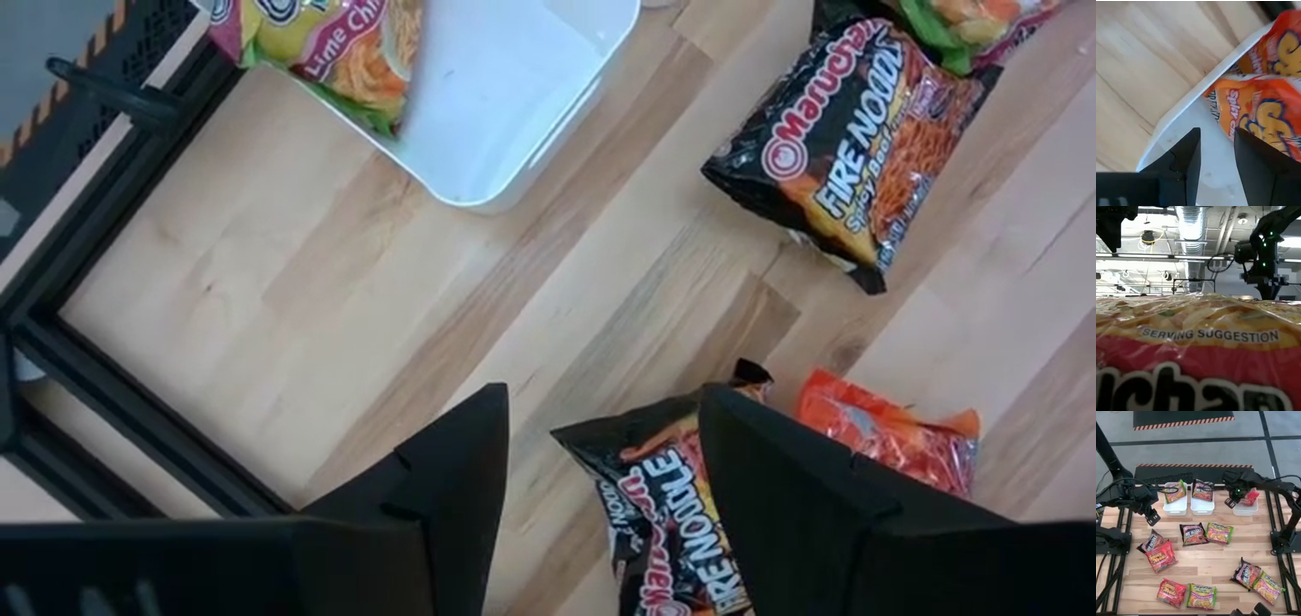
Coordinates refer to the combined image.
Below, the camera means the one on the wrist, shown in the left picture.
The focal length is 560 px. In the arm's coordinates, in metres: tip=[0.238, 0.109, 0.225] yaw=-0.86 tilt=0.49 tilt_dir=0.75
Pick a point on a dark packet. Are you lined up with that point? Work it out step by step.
Dark packet: pixel (674, 497)
Spot straight below the gripper: (580, 400)
Offset right in the picture ≈ 0.046 m
Offset up in the picture ≈ -0.048 m
Picture right, in the arm's axes = (cos(yaw), sin(yaw)) = (cos(-0.86), sin(-0.86)) = (0.652, -0.758)
Picture up, in the arm's axes = (-sin(yaw), cos(yaw)) = (0.758, 0.652)
Move = offset right × picture right + offset up × picture up = 0.046 × (0.652, -0.758) + (-0.048) × (0.758, 0.652) = (-0.006, -0.066) m
Goal = tip + move = (0.238, 0.109) + (-0.006, -0.066) = (0.232, 0.043) m
Length of the move = √((-0.006)² + (-0.066)²) = 0.066 m
Lined up (within 0.02 m)? 0.066 ≥ 0.02, so no
